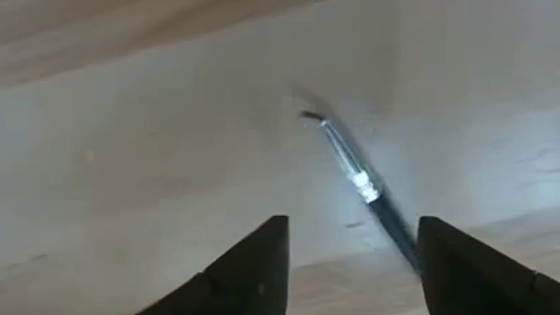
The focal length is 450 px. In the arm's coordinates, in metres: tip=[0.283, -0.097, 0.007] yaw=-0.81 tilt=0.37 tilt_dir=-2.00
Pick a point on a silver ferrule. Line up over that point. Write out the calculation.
Silver ferrule: pixel (347, 164)
Where the gripper would land: (341, 179)
Gap right in the image ≈ 0.001 m
Gap up in the image ≈ 0.006 m
Image right, in the arm's axes = (cos(yaw), sin(yaw)) = (cos(-0.81), sin(-0.81)) = (0.689, -0.724)
Image up, in the arm's axes = (-sin(yaw), cos(yaw)) = (0.724, 0.689)
Move = gap right × image right + gap up × image up = 0.001 × (0.689, -0.724) + 0.006 × (0.724, 0.689) = (0.005, 0.003) m
Goal = tip + move = (0.283, -0.097) + (0.005, 0.003) = (0.288, -0.094) m
Length of the move = √(0.005² + 0.003²) = 0.006 m
Lined up to begin with (within 0.02 m)? 0.006 < 0.02, so yes
